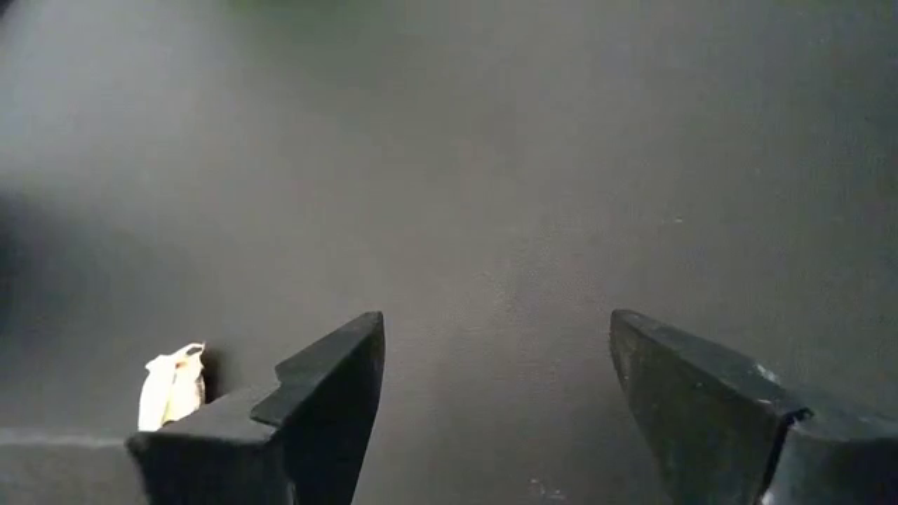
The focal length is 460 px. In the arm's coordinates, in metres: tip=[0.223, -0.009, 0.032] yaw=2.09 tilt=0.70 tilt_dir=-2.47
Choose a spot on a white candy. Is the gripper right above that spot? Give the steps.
White candy: pixel (173, 394)
Going straight down, the gripper lands at: (501, 359)
Offset right in the image ≈ -0.111 m
Offset up in the image ≈ -0.011 m
Image right, in the arm's axes = (cos(yaw), sin(yaw)) = (cos(2.09), sin(2.09)) = (-0.496, 0.868)
Image up, in the arm's axes = (-sin(yaw), cos(yaw)) = (-0.868, -0.496)
Move = offset right × image right + offset up × image up = -0.111 × (-0.496, 0.868) + (-0.011) × (-0.868, -0.496) = (0.065, -0.091) m
New position = tip + move = (0.223, -0.009) + (0.065, -0.091) = (0.288, -0.100) m
Length of the move = √(0.065² + (-0.091)²) = 0.112 m
Lined up (within 0.02 m)? 0.112 ≥ 0.02, so no
